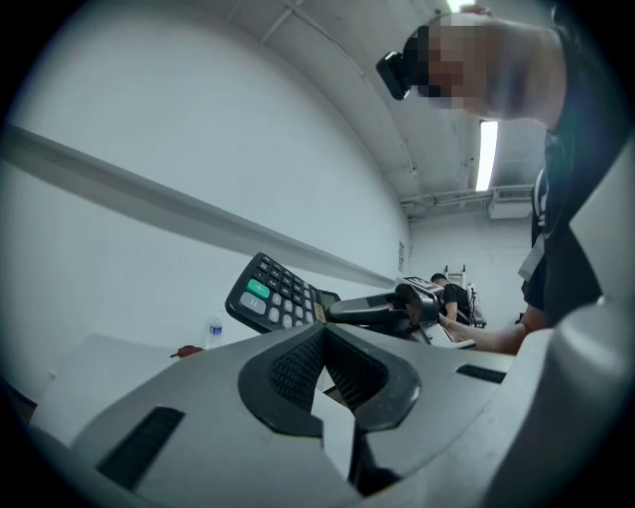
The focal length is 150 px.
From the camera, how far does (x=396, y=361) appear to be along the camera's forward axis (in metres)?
0.056

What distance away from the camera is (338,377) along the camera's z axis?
85 millimetres

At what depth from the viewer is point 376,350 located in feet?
0.219

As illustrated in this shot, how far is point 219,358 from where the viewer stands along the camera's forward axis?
2.14 inches

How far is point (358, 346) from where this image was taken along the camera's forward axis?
2.88 inches

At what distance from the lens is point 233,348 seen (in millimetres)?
64
